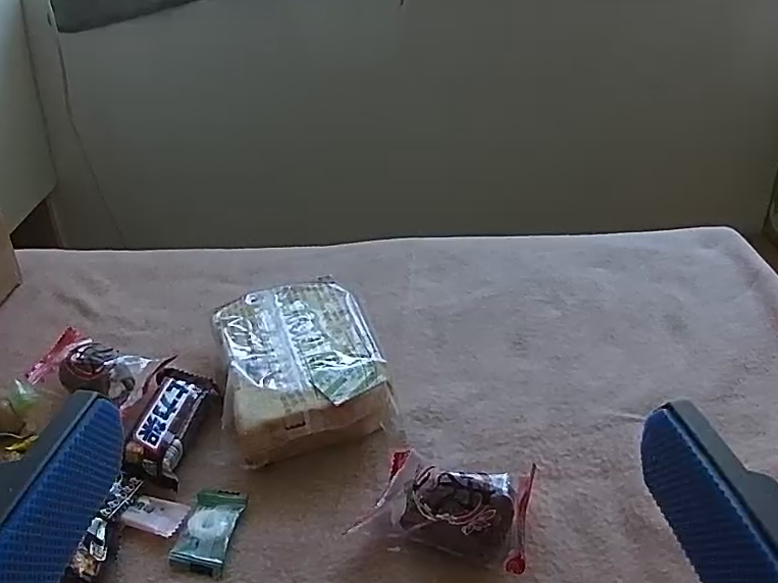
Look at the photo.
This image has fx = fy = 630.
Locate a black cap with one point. I can't tell, because I don't see any black cap.
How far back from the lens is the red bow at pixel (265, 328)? I don't see the red bow anywhere in the frame.
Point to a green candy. (204, 532)
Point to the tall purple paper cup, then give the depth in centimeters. This image doesn't seem to have a tall purple paper cup in it.
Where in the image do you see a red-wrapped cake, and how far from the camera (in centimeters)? (456, 501), 23.2 cm
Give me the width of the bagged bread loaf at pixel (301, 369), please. Looks like 8.0 cm.
